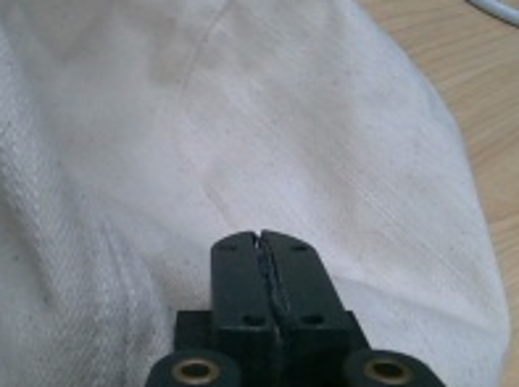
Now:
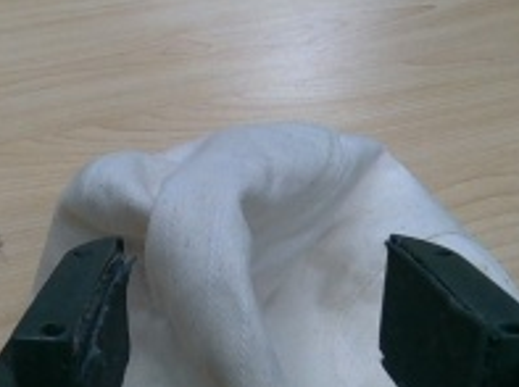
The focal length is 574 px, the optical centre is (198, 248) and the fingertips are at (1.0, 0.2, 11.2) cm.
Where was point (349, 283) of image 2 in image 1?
[180, 42]
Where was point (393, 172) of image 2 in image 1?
out of view
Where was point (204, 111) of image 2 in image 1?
out of view
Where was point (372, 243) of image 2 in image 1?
out of view
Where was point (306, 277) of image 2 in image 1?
[130, 44]
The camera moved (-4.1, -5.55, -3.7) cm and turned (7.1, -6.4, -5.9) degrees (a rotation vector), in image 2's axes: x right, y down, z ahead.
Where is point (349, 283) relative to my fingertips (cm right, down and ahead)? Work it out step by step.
In image 1: (180, 42)
Lens distortion: small
With the camera's turn undone = (180, 42) rotated by (-7.1, 6.4, 5.9) degrees = (261, 121)
Parallax in y = 121 − 283 = -162 px
Pixels from centre = 121 − 248 = -127 px
Depth = (focal length × move down − pixels from centre × move ahead) ÷ parallax = (574 × (-5.55) − (-127) × (-3.7)) ÷ (-162) = (-3185.7 − 469.9) ÷ (-162) = -3655.6 ÷ (-162) = 22.6 cm
Right of the camera = (x − centre x) × depth ÷ focal length = (349 − 198) × 22.6 ÷ 574 = 5.9 cm
Down from the camera = (y − centre y) × depth ÷ focal length = (283 − 248) × 22.6 ÷ 574 = 1.4 cm
From the fingertips = (right, down, depth) − fingertips = (5.9, 1.4, 22.6) − (1.0, 0.2, 11.2) = (4.9, 1.2, 11.4) cm
Between the fingers? no
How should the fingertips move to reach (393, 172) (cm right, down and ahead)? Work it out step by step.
In image 1: out of view, so can't triangulate
Estimated depth ≈ 24.2 cm
Right of the camera = (x − centre x) × depth ÷ focal length = (393 − 198) × 24.2 ÷ 574 = 8.2 cm
Down from the camera = (y − centre y) × depth ÷ focal length = (172 − 248) × 24.2 ÷ 574 = -3.2 cm
From the fingertips = (right, down, depth) − fingertips = (8.2, -3.2, 24.2) − (1.0, 0.2, 11.2) = (7.2, -3.4, 13.0) cm
Between the fingers? no
